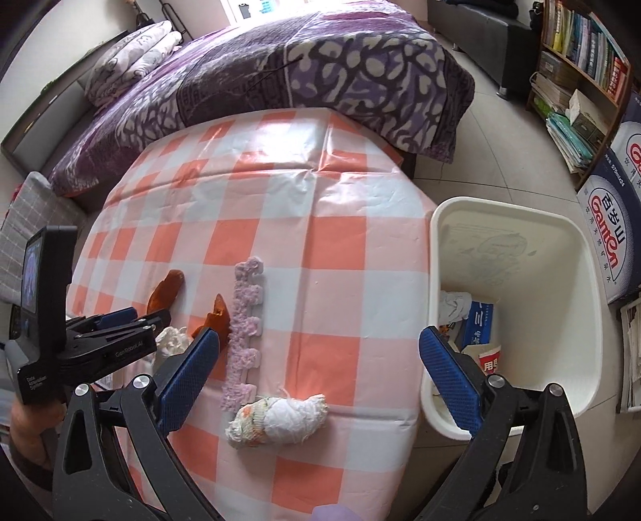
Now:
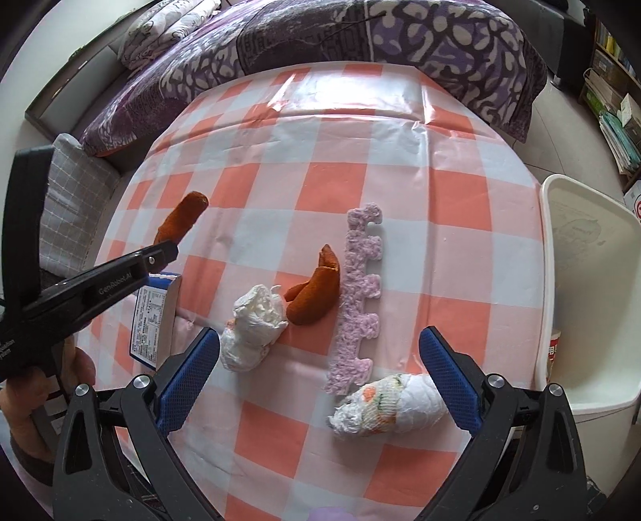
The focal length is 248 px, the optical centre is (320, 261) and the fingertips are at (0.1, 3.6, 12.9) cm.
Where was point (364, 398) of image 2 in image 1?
[243, 414]
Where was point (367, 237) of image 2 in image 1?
[248, 286]
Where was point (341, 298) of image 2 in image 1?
[229, 336]
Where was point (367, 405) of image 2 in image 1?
[245, 420]
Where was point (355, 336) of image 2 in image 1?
[239, 366]
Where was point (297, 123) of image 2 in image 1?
[211, 183]
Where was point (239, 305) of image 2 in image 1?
[157, 342]
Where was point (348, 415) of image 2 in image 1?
[232, 427]
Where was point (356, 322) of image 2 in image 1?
[239, 355]
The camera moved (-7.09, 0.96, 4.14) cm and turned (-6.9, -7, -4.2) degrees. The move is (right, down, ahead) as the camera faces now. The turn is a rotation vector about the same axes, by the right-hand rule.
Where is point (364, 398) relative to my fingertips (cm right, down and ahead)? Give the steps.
In image 1: (243, 414)
Lens distortion: too large to triangulate
Depth ≈ 12.9 cm
Right of the camera ≈ 2.6 cm
Down from the camera ≈ 8.1 cm
From the fingertips = (right, down, depth) − fingertips = (2.6, 8.1, 12.9) − (0.1, 3.6, 12.9) = (2.5, 4.5, 0.0) cm
Would closing now pinch that exact spot? no
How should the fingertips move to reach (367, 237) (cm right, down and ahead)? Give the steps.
In image 1: (248, 286)
Lens distortion: small
Corrected for the turn = (248, 286) rotated by (6.9, 7, 4.2) degrees = (280, 252)
Disparity in x = 280 − 367 = -87 px
Pixels from centre = 280 − 320 = -40 px
Depth = (focal length × move right − pixels from centre × move ahead) ÷ disparity = (248 × (-7.09) − (-40) × 4.14) ÷ (-87) = (-1758.32 − (-165.6)) ÷ (-87) = -1592.72 ÷ (-87) = 18.3 cm
Right of the camera = (x − centre x) × depth ÷ focal length = (367 − 320) × 18.3 ÷ 248 = 3.5 cm
Down from the camera = (y − centre y) × depth ÷ focal length = (237 − 261) × 18.3 ÷ 248 = -1.8 cm
From the fingertips = (right, down, depth) − fingertips = (3.5, -1.8, 18.3) − (0.1, 3.6, 12.9) = (3.4, -5.4, 5.4) cm
Would closing now pinch that exact spot? no
